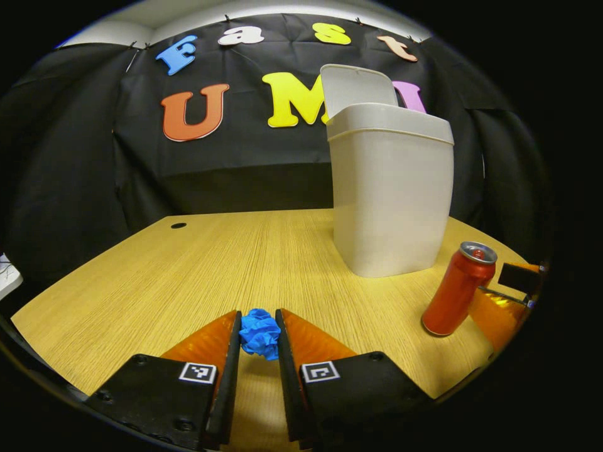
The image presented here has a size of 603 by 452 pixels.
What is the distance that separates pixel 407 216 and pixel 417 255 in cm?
8.3

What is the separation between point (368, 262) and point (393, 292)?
0.214 ft

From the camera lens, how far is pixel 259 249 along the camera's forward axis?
0.386 m

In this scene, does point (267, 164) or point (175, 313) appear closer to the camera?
point (175, 313)

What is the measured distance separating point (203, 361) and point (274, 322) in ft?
0.195

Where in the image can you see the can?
(458, 289)

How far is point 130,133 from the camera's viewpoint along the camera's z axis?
500 mm

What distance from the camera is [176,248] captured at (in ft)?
1.236

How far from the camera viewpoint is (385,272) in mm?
286

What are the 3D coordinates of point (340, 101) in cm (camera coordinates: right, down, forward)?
(9.9, -29.5, 34.3)

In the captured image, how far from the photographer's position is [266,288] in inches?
10.17

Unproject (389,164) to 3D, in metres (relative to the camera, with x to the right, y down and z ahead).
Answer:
(0.117, -0.089, 0.232)

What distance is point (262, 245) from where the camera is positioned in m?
0.404

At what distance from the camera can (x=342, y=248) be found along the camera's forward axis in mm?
349

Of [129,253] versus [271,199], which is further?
[271,199]

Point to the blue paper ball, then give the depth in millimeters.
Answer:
(259,333), 106 millimeters

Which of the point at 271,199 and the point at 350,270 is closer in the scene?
the point at 350,270

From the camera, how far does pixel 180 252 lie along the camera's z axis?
1.182 ft

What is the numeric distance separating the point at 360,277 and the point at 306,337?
0.206 meters
